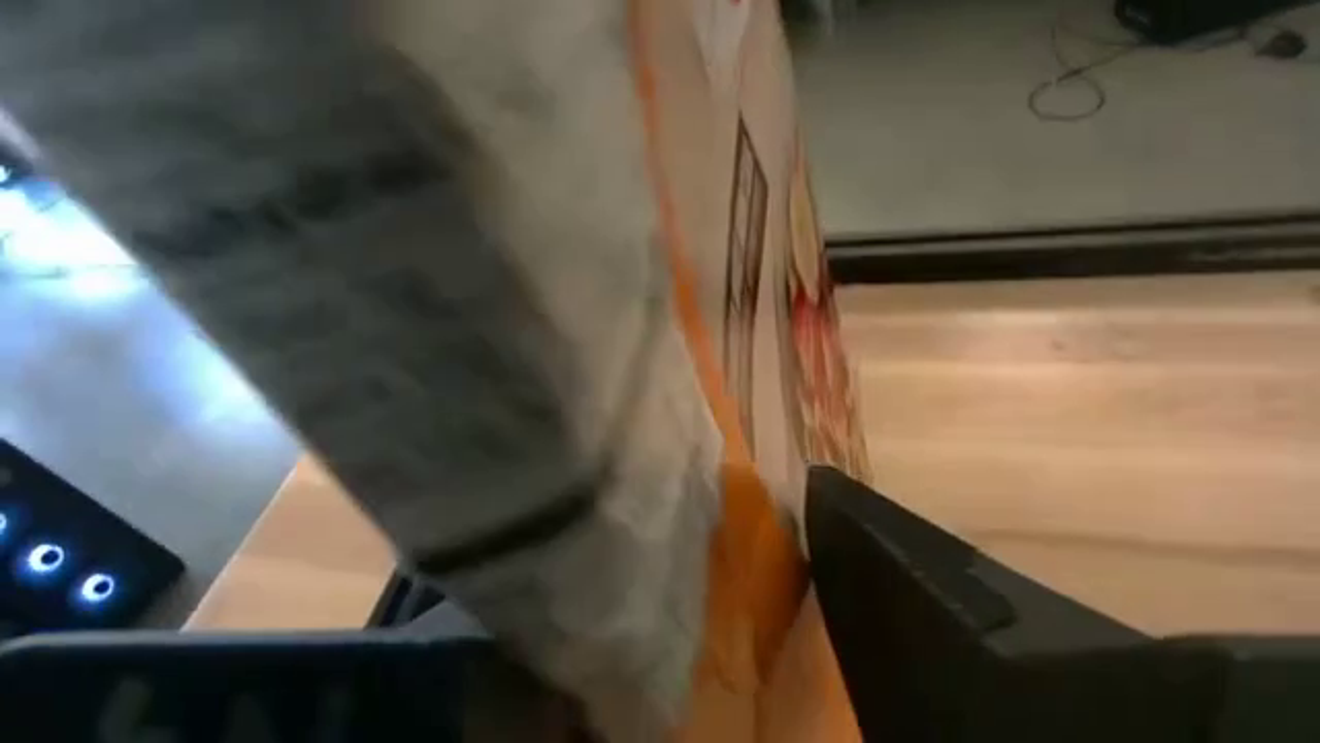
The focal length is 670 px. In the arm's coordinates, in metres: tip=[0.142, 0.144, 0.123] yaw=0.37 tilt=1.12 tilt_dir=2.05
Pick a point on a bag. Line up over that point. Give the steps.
Bag: pixel (722, 372)
Where the gripper would land: (727, 494)
Offset right in the image ≈ 0.004 m
Offset up in the image ≈ -0.008 m (measured parallel to the ground, though from here the point appears above the landing spot)
Image right, in the arm's axes = (cos(yaw), sin(yaw)) = (cos(0.37), sin(0.37)) = (0.932, 0.362)
Image up, in the arm's axes = (-sin(yaw), cos(yaw)) = (-0.362, 0.932)
Move = offset right * image right + offset up * image up = 0.004 * (0.932, 0.362) + (-0.008) * (-0.362, 0.932) = (0.007, -0.006) m
Target = tip + move = (0.142, 0.144) + (0.007, -0.006) = (0.149, 0.138) m
Length of the move = sqrt(0.007^2 + (-0.006)^2) = 0.009 m
Lined up before moving (within 0.02 m)? 0.009 < 0.02, so yes
